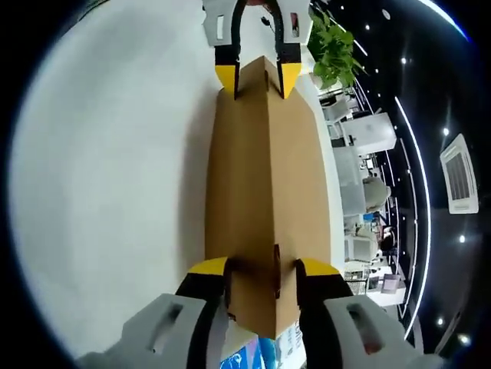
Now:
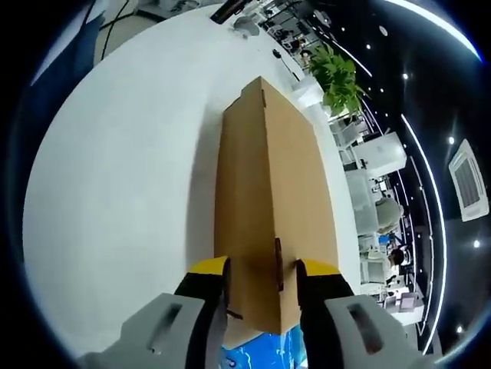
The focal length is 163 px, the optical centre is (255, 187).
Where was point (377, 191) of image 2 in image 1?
[363, 168]
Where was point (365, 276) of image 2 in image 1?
[350, 253]
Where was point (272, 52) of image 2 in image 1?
[261, 20]
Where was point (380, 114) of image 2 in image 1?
[373, 94]
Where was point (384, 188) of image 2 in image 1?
[371, 166]
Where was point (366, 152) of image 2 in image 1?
[355, 129]
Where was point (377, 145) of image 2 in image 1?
[366, 123]
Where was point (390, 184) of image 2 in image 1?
[377, 162]
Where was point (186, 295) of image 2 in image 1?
on the gripper
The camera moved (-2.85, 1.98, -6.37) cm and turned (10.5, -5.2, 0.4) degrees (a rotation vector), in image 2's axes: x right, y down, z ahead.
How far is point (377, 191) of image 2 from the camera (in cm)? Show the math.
Match in image 1: (363, 168)
Lens distortion: too large to triangulate
Depth ≈ 413.5 cm
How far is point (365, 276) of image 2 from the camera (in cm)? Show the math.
Match in image 1: (350, 253)
Lens distortion: too large to triangulate
Depth ≈ 171.2 cm
